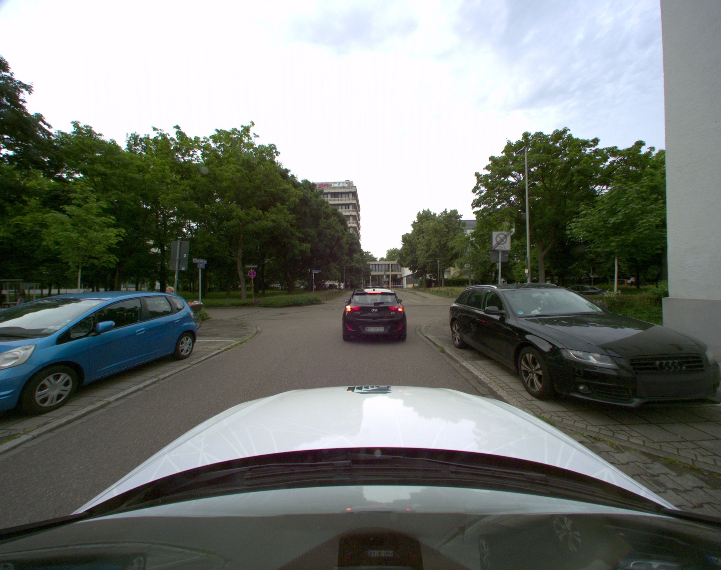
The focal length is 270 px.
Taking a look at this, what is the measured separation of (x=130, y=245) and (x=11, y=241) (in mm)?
13170

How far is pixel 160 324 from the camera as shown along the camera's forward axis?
5353 millimetres

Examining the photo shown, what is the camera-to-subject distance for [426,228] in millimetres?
42352

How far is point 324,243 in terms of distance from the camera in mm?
26126

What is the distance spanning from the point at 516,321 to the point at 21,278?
1820 inches

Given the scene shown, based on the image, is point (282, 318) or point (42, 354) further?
point (282, 318)

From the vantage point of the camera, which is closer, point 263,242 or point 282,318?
point 282,318

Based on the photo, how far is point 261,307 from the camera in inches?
833

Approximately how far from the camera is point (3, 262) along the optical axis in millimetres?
27637

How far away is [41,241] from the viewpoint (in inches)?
1106

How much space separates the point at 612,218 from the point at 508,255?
27743 millimetres

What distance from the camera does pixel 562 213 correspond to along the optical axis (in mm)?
21429

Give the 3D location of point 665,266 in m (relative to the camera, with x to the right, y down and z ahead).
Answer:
(6.16, -0.35, 5.54)

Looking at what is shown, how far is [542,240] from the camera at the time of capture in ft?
74.0

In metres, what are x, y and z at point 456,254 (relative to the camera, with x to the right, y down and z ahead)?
(13.09, -4.05, 38.68)

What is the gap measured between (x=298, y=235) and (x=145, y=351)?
20.4 m

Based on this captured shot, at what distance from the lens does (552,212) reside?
20.3 metres

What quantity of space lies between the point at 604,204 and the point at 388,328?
13.2 m

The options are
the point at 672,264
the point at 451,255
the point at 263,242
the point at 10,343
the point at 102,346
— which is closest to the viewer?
the point at 10,343

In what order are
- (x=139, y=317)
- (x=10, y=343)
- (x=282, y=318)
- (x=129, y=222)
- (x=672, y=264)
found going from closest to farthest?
(x=10, y=343)
(x=139, y=317)
(x=672, y=264)
(x=282, y=318)
(x=129, y=222)

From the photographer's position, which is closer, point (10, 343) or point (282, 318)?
point (10, 343)

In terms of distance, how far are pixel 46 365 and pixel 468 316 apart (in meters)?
6.62

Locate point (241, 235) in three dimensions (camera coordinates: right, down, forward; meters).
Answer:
(-10.31, -3.95, 22.42)
